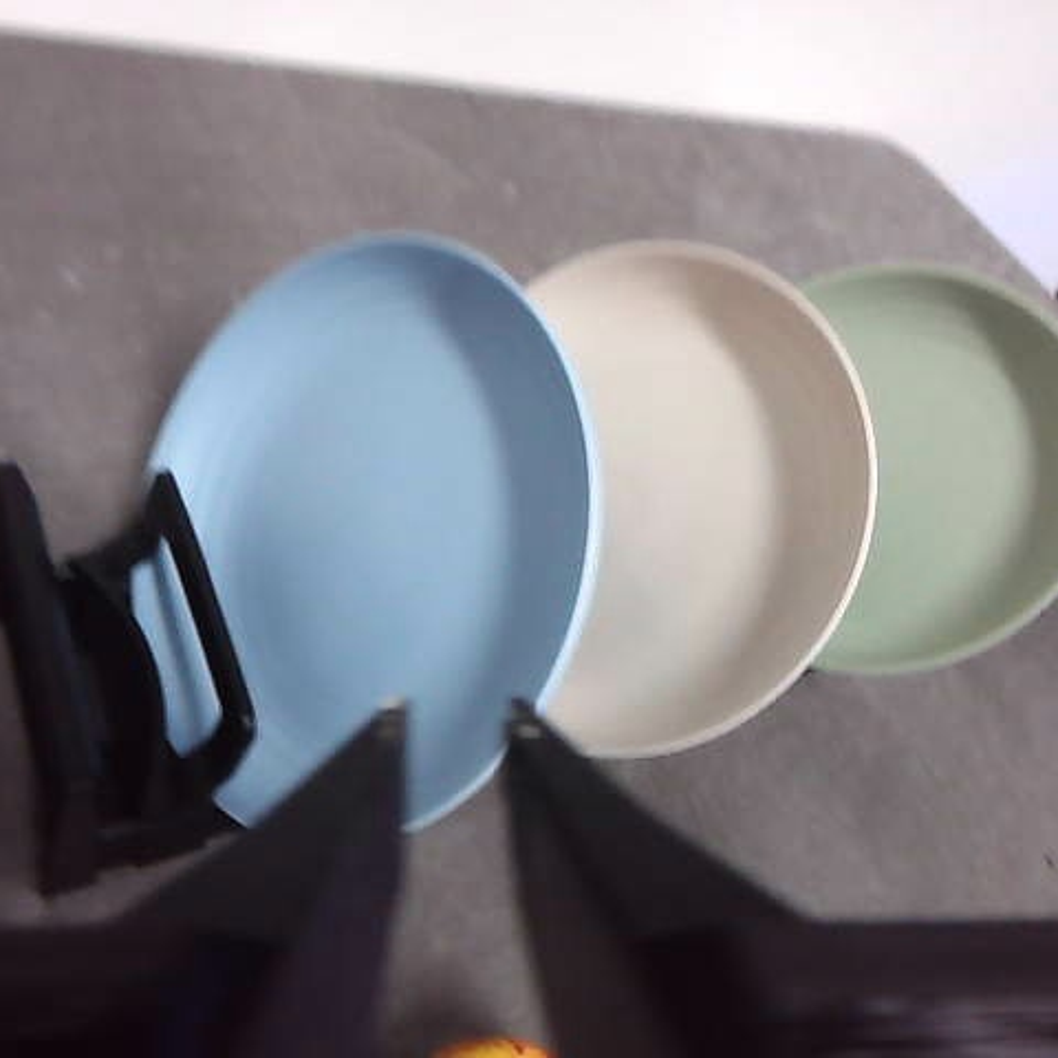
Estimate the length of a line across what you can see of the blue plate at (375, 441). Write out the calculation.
Physical size ~ 19.9 cm
Edge pixels: (330, 246), (444, 813)
Size in pixels = sqrt((444 - 330)**2 + (813 - 246)**2) = 578 px
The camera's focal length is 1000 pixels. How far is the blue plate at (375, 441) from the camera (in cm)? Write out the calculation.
Distance from the camera = focal length * physical size / size in pixels = 1000 * 19.9 / 578 = 34.4 cm
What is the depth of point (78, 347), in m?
0.483
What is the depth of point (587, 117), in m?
0.846
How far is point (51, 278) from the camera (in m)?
0.504
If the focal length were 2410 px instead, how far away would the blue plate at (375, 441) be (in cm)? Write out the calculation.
Distance from the camera = focal length * physical size / size in pixels = 2410 * 19.9 / 578 = 83.0 cm
